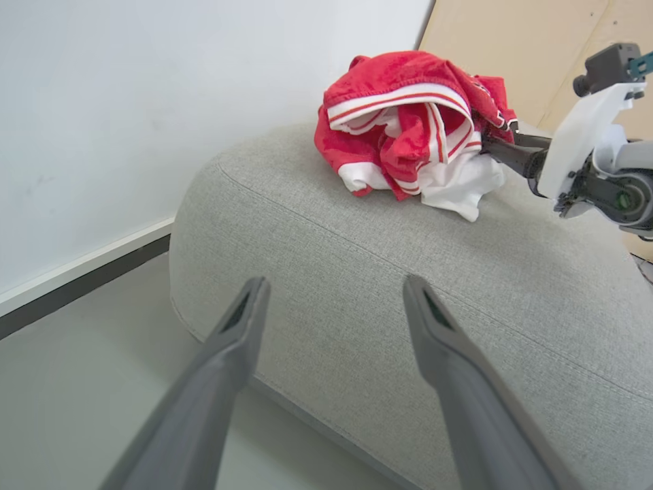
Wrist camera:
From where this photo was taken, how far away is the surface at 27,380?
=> About 42.0 centimetres
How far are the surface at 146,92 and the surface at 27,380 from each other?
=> About 43.5 centimetres
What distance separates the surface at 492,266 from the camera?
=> About 29.6 centimetres
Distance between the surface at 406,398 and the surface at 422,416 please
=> About 2.3 centimetres
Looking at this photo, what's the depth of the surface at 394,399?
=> About 30.3 centimetres
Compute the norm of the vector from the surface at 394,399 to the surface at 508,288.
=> About 14.5 centimetres
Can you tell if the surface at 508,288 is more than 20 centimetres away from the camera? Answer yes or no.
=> Yes
